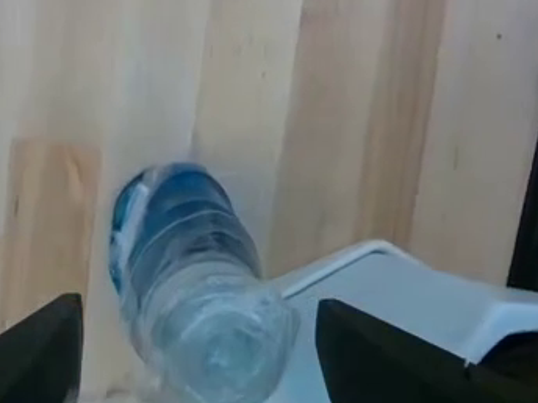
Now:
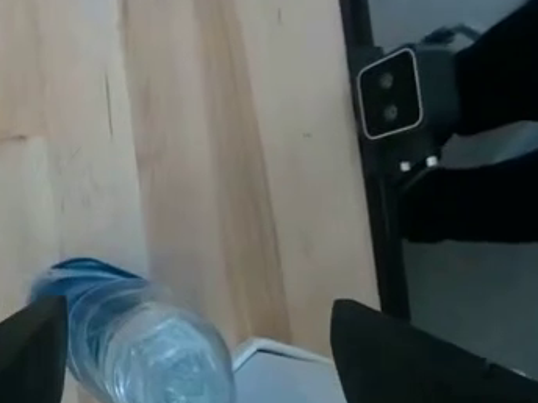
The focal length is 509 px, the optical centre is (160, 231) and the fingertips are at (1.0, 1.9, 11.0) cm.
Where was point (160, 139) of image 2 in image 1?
out of view
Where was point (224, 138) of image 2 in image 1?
[404, 16]
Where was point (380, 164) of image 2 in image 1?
out of view
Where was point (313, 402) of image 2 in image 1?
[458, 295]
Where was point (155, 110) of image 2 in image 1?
out of view
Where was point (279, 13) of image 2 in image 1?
out of view
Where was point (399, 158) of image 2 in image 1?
out of view
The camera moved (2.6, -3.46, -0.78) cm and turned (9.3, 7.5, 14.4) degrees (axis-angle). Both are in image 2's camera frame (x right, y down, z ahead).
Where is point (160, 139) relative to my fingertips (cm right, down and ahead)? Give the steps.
In image 1: out of view, so can't triangulate
Depth by eye ≈ 28.0 cm
Right of the camera = (x − centre x) × depth / focal length = (160 − 160) × 28.0 / 509 = 0.0 cm
Down from the camera = (y − centre y) × depth / focal length = (139 − 231) × 28.0 / 509 = -5.1 cm
From the fingertips = (right, down, depth) − fingertips = (0.0, -5.1, 28.0) − (1.0, 1.9, 11.0) = (-1.0, -7.0, 17.0) cm
Between the fingers? no
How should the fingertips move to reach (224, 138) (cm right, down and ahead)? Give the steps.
In image 1: (404, 16)
Lens distortion: small
With the camera's turn undone = (404, 16) rotated by (-9.3, -7.5, -14.4) degrees = (271, 75)
Parallax in y = 75 − 138 = -63 px
Pixels from centre = 75 − 231 = -156 px
Depth = (focal length × move down − pixels from centre × move ahead) / parallax = (509 × (-3.46) − (-156) × (-0.78)) / (-63) = (-1761.14 − 121.68) / (-63) = -1882.82 / (-63) = 29.9 cm
Right of the camera = (x − centre x) × depth / focal length = (224 − 160) × 29.9 / 509 = 3.8 cm
Down from the camera = (y − centre y) × depth / focal length = (138 − 231) × 29.9 / 509 = -5.5 cm
From the fingertips = (right, down, depth) − fingertips = (3.8, -5.5, 29.9) − (1.0, 1.9, 11.0) = (2.8, -7.4, 18.9) cm
Between the fingers? no
